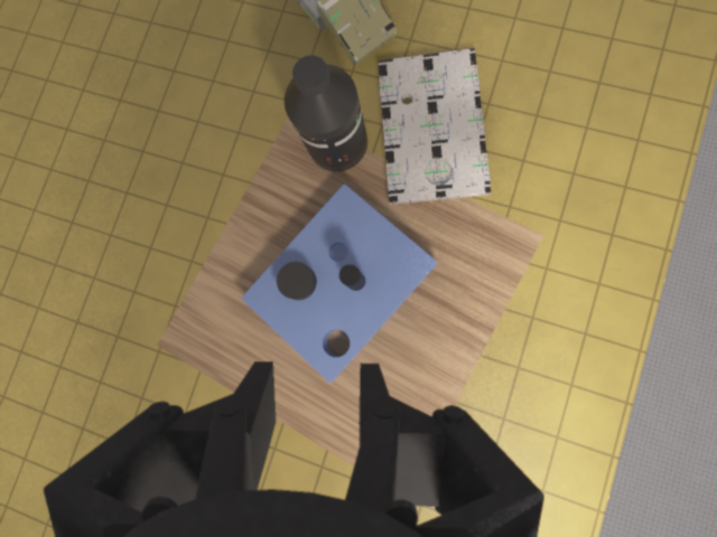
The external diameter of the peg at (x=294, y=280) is 3.9 centimeters.
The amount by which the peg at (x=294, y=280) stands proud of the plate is 1.7 centimeters.
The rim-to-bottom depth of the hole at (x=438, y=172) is 0.7 centimeters.
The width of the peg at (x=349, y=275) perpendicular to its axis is 2.0 centimeters.
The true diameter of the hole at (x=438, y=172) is 3.0 centimeters.
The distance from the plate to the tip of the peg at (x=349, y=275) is 5.0 centimeters.
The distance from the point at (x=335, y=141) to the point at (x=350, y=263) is 12.3 centimeters.
